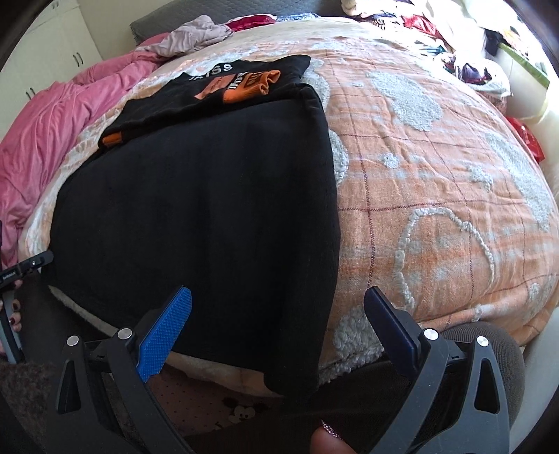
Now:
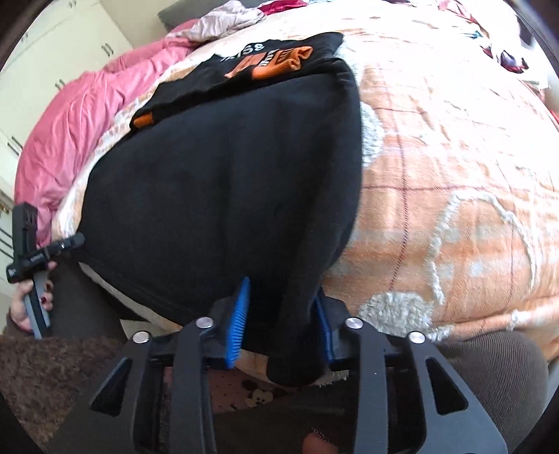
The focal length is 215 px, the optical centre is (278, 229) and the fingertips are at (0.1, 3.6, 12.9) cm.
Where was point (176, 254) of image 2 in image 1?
[155, 277]
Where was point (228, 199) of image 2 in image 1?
[207, 224]
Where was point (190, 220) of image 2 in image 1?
[169, 244]
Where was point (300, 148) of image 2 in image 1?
[276, 175]
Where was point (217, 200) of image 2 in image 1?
[195, 224]
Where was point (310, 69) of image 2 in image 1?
[279, 94]
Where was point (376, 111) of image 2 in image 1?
[341, 138]
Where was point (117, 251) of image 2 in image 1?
[91, 274]
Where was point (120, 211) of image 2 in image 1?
[92, 233]
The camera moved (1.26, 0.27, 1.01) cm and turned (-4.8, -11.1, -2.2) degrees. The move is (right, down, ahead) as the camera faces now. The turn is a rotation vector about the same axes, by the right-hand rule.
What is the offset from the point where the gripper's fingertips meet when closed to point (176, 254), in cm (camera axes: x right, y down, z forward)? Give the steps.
In image 1: (155, 277)
Lens distortion: too large to triangulate
Depth ≈ 14.4 cm
Right of the camera ≈ -7.5 cm
Down from the camera ≈ 1.8 cm
Offset = (right, down, depth) - fingertips = (-7.5, 1.8, 14.4) - (0.1, 3.6, 12.9) = (-7.6, -1.8, 1.5) cm
Would closing now pinch that exact spot? no
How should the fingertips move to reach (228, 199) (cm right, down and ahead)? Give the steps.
In image 1: (207, 224)
Lens distortion: small
Corrected for the turn = (207, 224) rotated by (4.8, 11.1, 2.2) degrees = (251, 205)
Parallax in x = 251 - 228 = 23 px
Pixels from centre = 251 - 278 = -27 px
Depth = (focal length × move right - pixels from centre × move ahead) / parallax = (215 × 1.26 - (-27) × 1.01) / 23 = (270.9 - (-27.27)) / 23 = 298.17 / 23 = 13.0 cm
Right of the camera = (x - centre x) × depth / focal length = (228 - 278) × 13.0 / 215 = -3.0 cm
Down from the camera = (y - centre y) × depth / focal length = (199 - 229) × 13.0 / 215 = -1.8 cm
Offset = (right, down, depth) - fingertips = (-3.0, -1.8, 13.0) - (0.1, 3.6, 12.9) = (-3.1, -5.4, 0.1) cm
Would closing now pinch that exact spot? no
